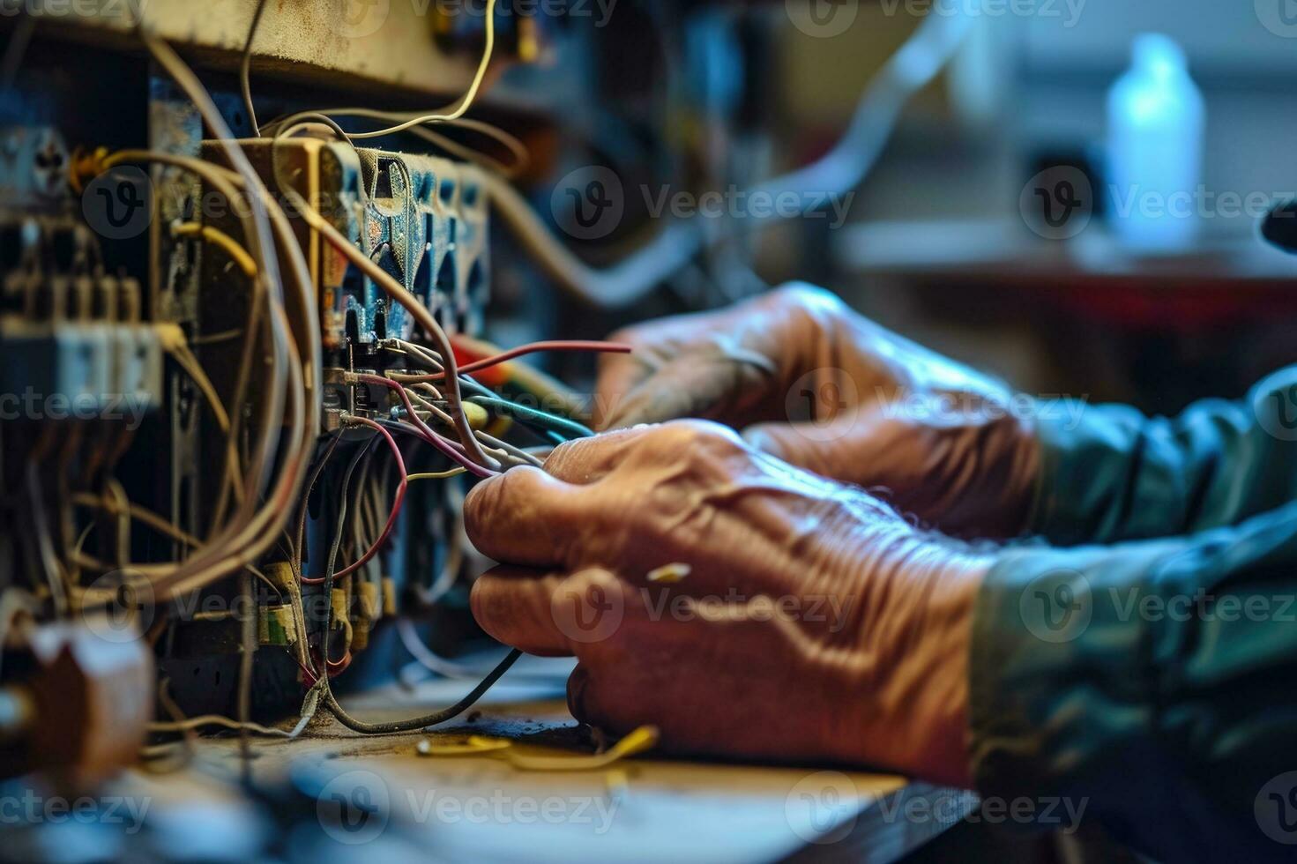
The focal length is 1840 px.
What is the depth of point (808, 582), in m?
0.592
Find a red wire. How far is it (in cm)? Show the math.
Position in the image: (526, 349)
Edges: (410, 377), (628, 346)
Span in pixels = sqrt((628 - 410)^2 + (377 - 346)^2) = 220 px
Real span ≈ 7.9 cm
Depth = focal length * real span / span in pixels = 1840 * 7.9 / 220 = 66.1 cm
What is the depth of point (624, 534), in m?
0.583
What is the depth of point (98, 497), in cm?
58.0
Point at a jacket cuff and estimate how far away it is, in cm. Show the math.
Position in the image: (1057, 668)
Edges: (1029, 795), (1088, 549)
Span in pixels = sqrt((1088 - 1029)^2 + (795 - 549)^2) = 253 px
Real span ≈ 7.9 cm
Depth = focal length * real span / span in pixels = 1840 * 7.9 / 253 = 57.5 cm
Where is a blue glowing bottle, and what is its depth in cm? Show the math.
Position in the image: (1156, 151)
Edges: (1156, 33), (1156, 252)
Span in pixels = 252 - 33 = 219 px
Real span ≈ 20.0 cm
Depth = focal length * real span / span in pixels = 1840 * 20.0 / 219 = 168.0 cm
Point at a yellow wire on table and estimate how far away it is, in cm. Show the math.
Position in the image: (545, 763)
Edges: (421, 753), (657, 742)
Span in pixels = sqrt((657 - 421)^2 + (753 - 742)^2) = 236 px
Real span ≈ 7.5 cm
Depth = focal length * real span / span in pixels = 1840 * 7.5 / 236 = 58.5 cm
